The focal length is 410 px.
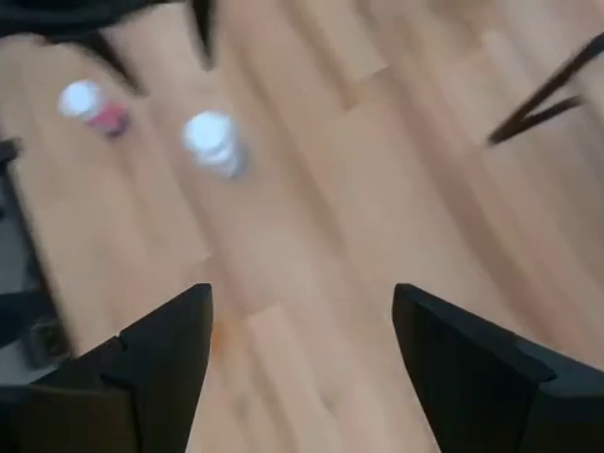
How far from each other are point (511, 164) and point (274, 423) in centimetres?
36.5

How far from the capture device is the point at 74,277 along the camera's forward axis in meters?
0.466

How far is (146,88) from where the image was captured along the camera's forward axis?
494 millimetres

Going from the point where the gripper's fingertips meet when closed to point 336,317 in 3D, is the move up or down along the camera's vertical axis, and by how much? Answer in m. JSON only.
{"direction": "down", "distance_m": 0.077}

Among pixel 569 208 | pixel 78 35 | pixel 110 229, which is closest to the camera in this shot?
pixel 78 35

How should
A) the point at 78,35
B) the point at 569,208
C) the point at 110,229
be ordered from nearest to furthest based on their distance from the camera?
the point at 78,35
the point at 569,208
the point at 110,229

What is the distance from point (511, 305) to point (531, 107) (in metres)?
0.190

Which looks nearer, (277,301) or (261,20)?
(277,301)

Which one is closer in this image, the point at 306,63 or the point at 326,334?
the point at 326,334

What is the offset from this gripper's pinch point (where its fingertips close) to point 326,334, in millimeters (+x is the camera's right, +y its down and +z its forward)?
(23, 94, 323)

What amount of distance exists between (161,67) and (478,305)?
1.489 ft

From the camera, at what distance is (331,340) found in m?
0.431

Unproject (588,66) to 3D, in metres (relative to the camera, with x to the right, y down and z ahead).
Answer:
(0.196, -0.110, 0.297)

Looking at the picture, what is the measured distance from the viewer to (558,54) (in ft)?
1.491

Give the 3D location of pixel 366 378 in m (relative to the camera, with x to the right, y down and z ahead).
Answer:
(0.065, 0.155, 0.423)

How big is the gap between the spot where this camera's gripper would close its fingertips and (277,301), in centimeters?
33.9

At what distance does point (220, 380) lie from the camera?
43.4cm

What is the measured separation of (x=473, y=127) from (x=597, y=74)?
0.513ft

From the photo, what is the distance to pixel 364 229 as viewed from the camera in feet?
1.462

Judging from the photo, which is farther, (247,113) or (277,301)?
(247,113)

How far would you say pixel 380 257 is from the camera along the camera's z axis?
440mm

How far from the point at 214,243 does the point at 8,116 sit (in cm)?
33.6

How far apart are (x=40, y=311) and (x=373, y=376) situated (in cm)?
37.6

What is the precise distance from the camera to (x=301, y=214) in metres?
0.454

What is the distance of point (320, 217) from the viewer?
0.452 m

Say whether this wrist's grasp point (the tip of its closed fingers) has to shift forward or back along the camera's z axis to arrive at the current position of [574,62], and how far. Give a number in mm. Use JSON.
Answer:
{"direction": "forward", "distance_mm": 184}

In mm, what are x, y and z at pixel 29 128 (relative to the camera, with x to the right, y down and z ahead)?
(-354, -127, 501)
